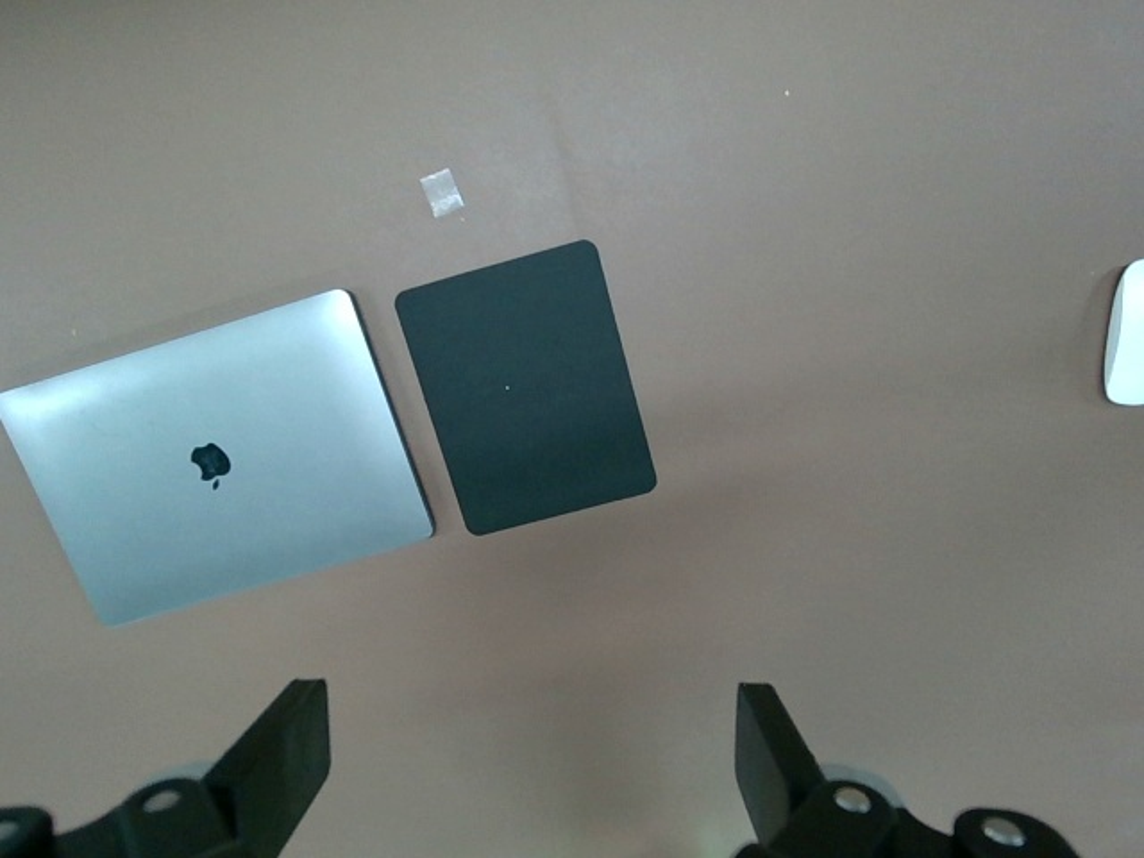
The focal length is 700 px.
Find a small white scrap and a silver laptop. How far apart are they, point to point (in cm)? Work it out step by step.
Small white scrap: at (438, 186), depth ≈ 51.7 cm
Silver laptop: at (211, 463), depth ≈ 55.6 cm
Offset in the image plane ≈ 28.3 cm
Depth offset = 55.6 − 51.7 = 3.9 cm
Total distance = √(offset in the image plane² + depth offset²) = √(28.3² + 3.9²) = 28.6 cm
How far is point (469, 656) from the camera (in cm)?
60.3
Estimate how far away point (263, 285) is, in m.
0.53
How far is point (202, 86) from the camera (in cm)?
50.2
